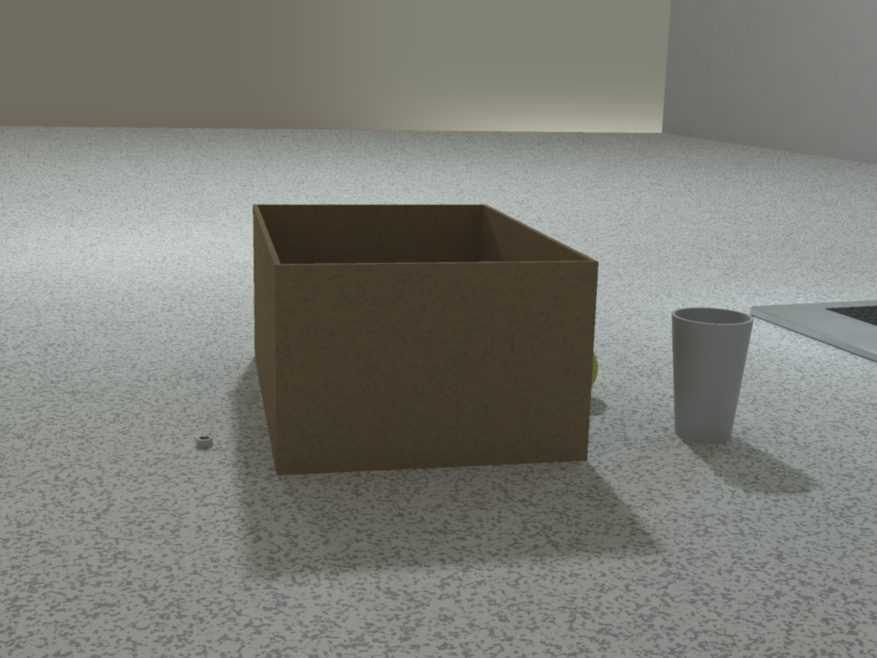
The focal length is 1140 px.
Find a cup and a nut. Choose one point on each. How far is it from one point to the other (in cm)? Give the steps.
Cup: pixel (707, 371), depth ≈ 98.8 cm
Nut: pixel (204, 441), depth ≈ 96.3 cm
Gap in the image plane ≈ 43.7 cm
Depth gap = 98.8 - 96.3 = 2.5 cm
Distance = √(gap in the image plane² + depth gap²) = √(43.7² + 2.5²) = 43.8 cm
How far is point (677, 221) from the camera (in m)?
2.49
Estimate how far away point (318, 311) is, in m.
0.88
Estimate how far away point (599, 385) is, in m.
1.19
